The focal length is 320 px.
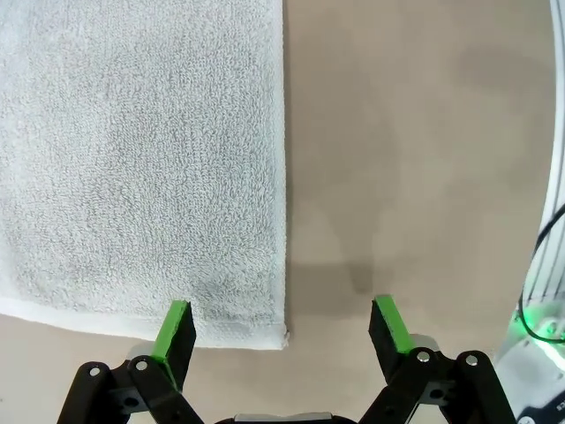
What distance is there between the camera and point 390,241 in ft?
0.474

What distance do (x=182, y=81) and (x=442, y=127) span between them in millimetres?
114

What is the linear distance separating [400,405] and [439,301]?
0.099m

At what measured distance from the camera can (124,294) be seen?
0.518 feet

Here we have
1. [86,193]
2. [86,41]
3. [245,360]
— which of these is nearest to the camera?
[86,41]

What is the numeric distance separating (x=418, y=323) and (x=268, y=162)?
11.9 cm

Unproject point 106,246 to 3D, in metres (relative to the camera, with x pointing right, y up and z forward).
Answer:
(-0.090, -0.015, 0.148)

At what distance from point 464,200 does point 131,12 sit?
0.581 ft

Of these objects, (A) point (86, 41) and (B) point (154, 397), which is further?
(A) point (86, 41)

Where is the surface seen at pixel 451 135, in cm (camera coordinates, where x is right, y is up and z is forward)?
(7.7, 3.7, 12.7)

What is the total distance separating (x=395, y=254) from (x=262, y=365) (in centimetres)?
9.7

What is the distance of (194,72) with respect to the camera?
0.121 m

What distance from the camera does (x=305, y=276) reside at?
0.496 ft

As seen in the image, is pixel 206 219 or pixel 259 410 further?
pixel 259 410

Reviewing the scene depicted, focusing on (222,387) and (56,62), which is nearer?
(56,62)

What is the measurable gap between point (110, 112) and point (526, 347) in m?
0.497

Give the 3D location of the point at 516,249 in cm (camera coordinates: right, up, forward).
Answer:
(13.3, -1.8, 14.5)

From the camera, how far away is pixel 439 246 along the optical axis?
0.145 meters

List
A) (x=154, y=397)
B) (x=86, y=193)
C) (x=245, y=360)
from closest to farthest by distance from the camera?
(x=154, y=397), (x=86, y=193), (x=245, y=360)

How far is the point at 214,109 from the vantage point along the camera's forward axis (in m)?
0.126

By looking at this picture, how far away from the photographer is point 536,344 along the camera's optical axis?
11.96 inches

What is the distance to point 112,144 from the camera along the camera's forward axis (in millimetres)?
131

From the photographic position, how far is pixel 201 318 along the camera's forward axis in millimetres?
161
